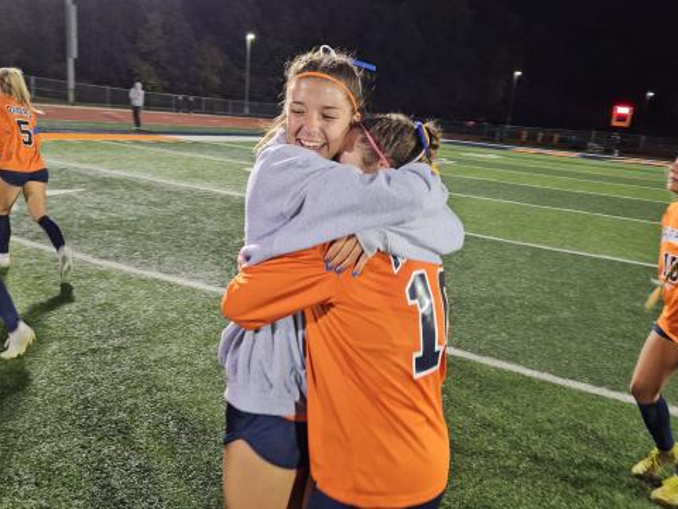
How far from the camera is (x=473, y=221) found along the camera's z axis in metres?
9.98

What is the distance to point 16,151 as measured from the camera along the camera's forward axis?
571cm

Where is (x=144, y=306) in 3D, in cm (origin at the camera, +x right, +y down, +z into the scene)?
(-173, 46, 509)

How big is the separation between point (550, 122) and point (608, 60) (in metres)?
15.7

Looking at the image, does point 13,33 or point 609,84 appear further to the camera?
point 609,84

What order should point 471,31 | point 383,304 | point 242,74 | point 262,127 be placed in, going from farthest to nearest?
point 471,31, point 242,74, point 262,127, point 383,304

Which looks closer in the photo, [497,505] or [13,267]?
[497,505]

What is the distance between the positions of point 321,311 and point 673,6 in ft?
310

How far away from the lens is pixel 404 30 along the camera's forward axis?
66.6 metres

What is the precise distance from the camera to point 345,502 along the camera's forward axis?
4.76 ft

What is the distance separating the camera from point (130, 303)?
16.8ft

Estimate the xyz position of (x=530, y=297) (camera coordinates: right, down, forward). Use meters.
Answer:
(2.12, 0.48, 6.02)

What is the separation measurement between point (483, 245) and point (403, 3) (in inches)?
2736

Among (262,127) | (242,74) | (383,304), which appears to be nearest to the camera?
(383,304)

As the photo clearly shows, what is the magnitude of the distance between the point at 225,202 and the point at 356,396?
8639 mm

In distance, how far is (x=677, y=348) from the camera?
121 inches

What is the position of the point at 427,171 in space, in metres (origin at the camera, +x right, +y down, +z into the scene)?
(0.23, -0.22, 1.44)

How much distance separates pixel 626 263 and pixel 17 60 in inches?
1662

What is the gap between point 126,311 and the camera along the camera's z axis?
494 cm

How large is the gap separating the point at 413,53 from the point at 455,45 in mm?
6866

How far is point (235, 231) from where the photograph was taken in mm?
7961

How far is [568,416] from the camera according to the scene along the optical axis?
12.2ft
